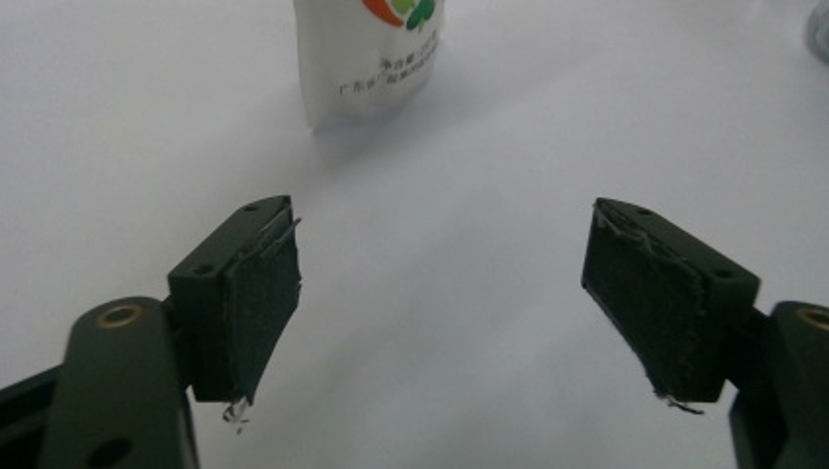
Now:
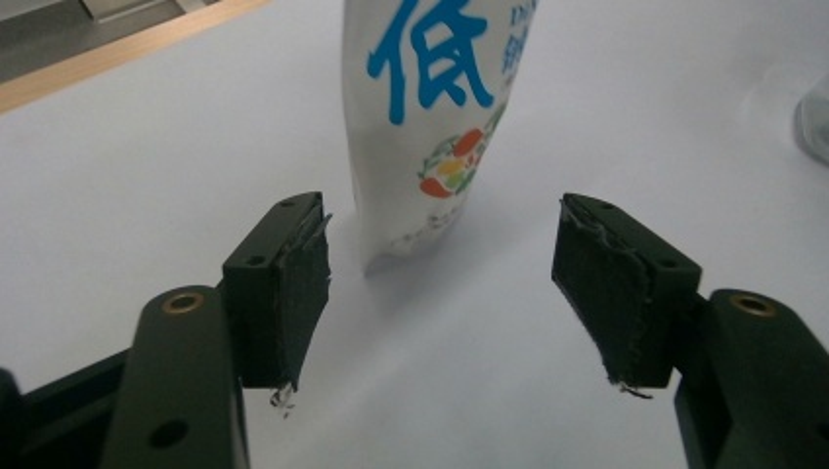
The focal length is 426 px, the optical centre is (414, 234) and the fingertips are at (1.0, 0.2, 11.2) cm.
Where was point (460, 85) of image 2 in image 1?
out of view
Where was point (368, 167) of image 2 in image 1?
out of view
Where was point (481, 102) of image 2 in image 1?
out of view
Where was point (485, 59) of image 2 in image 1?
out of view
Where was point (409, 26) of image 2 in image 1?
out of view
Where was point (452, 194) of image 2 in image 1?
[404, 25]
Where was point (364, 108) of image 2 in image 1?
out of view
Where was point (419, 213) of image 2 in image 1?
[368, 51]
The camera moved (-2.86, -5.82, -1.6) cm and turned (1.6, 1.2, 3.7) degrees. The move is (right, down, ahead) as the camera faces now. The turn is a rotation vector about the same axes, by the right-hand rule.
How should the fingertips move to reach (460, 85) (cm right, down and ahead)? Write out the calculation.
Same point in image 1: out of view, so can't triangulate
Depth by eye ≈ 13.5 cm
Right of the camera = (x - centre x) · depth / focal length = (460 - 414) · 13.5 / 426 = 1.5 cm
Down from the camera = (y - centre y) · depth / focal length = (85 - 234) · 13.5 / 426 = -4.7 cm
Offset = (right, down, depth) - fingertips = (1.5, -4.7, 13.5) - (1.0, 0.2, 11.2) = (0.5, -4.9, 2.3) cm
Would the fingertips close on that exact spot? no
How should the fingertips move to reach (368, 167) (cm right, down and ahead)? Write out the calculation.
Same point in image 1: out of view, so can't triangulate
Depth by eye ≈ 15.7 cm
Right of the camera = (x - centre x) · depth / focal length = (368 - 414) · 15.7 / 426 = -1.7 cm
Down from the camera = (y - centre y) · depth / focal length = (167 - 234) · 15.7 / 426 = -2.5 cm
Offset = (right, down, depth) - fingertips = (-1.7, -2.5, 15.7) - (1.0, 0.2, 11.2) = (-2.7, -2.7, 4.5) cm
Would the fingertips close on that exact spot? no
